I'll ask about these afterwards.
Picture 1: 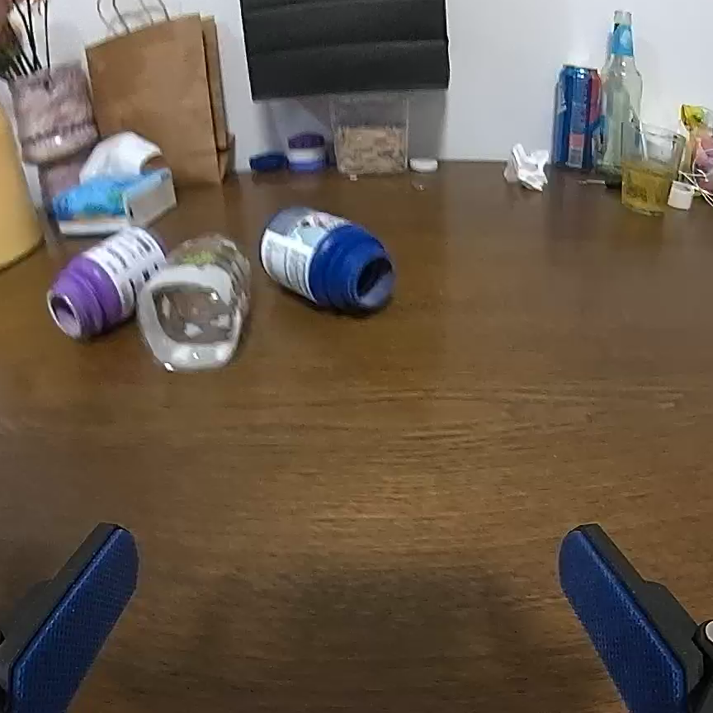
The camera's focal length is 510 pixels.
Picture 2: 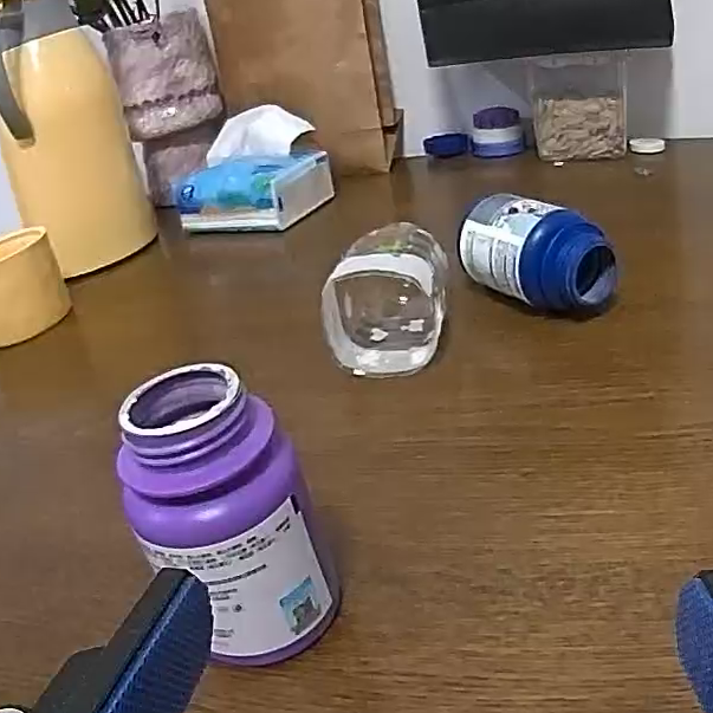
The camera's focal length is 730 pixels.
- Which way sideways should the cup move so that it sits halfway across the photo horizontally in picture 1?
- left
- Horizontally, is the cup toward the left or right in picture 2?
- left
